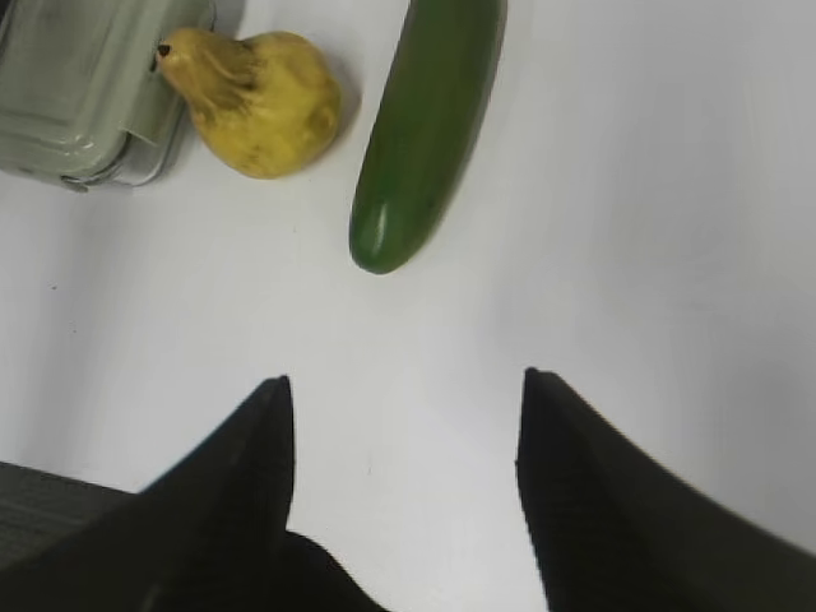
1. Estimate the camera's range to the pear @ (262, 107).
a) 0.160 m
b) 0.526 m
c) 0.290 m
c
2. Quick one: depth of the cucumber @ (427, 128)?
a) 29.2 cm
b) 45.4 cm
a
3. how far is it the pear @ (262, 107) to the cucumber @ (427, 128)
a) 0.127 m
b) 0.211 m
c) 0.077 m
c
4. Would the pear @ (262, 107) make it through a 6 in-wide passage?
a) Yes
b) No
a
